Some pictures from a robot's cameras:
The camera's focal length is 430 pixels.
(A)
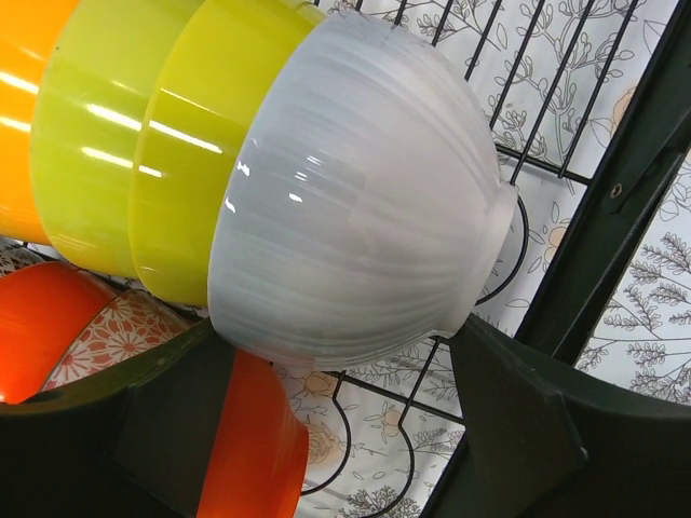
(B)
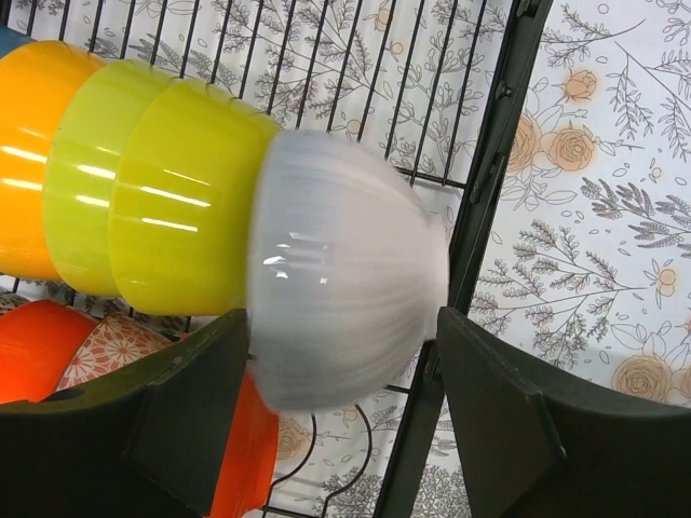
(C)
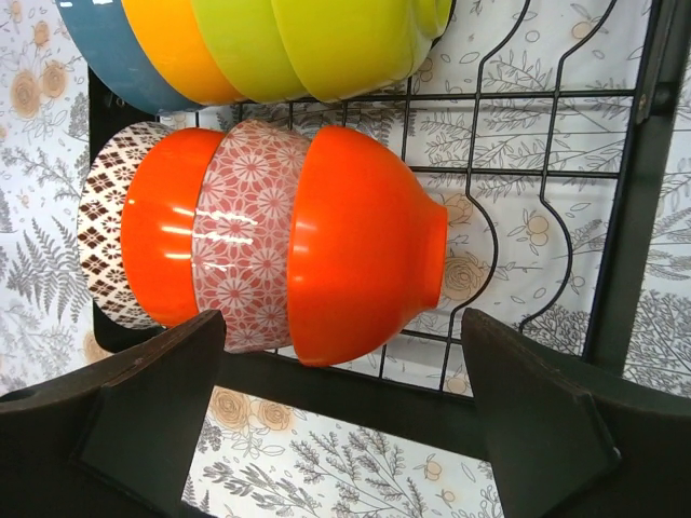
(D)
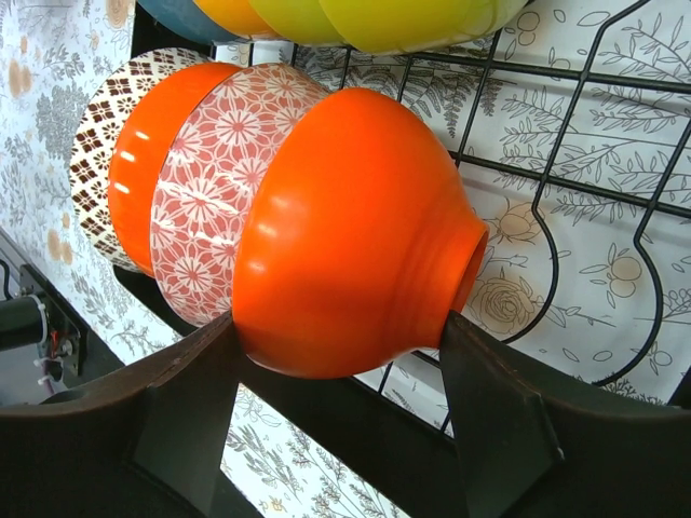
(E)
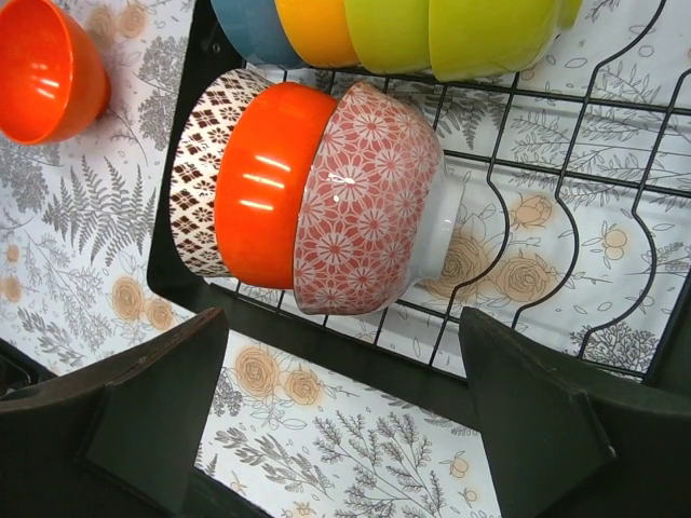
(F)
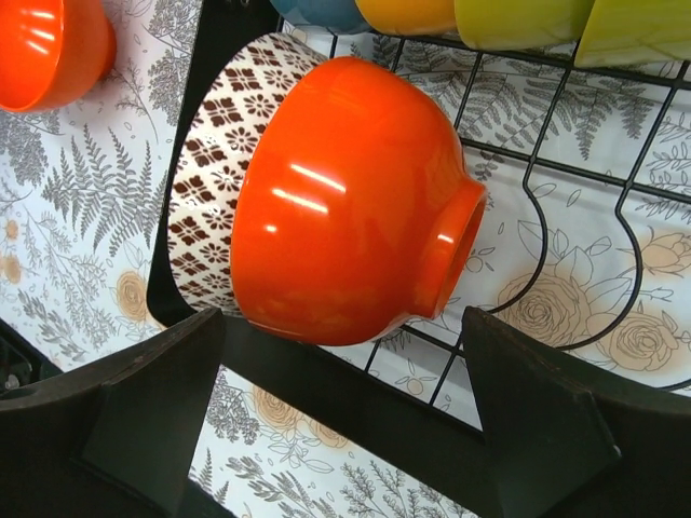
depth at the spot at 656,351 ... 180 mm
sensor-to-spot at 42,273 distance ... 384 mm
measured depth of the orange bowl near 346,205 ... 119 mm
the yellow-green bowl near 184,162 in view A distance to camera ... 102 mm
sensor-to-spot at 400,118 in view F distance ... 127 mm
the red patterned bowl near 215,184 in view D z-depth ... 129 mm
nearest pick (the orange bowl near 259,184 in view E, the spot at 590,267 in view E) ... the orange bowl near 259,184 in view E
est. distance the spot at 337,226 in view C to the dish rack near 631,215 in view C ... 126 mm
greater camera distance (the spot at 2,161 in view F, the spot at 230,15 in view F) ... the spot at 2,161 in view F
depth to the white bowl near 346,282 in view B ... 113 mm
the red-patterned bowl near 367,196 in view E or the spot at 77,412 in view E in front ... the spot at 77,412 in view E
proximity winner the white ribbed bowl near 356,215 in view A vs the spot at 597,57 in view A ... the white ribbed bowl near 356,215 in view A
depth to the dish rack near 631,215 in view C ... 178 mm
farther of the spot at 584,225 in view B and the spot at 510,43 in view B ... the spot at 584,225 in view B
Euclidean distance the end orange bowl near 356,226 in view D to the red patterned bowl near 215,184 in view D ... 47 mm
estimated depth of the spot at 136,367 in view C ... 90 mm
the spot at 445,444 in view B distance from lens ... 278 mm
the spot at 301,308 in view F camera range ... 135 mm
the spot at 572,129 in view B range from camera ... 263 mm
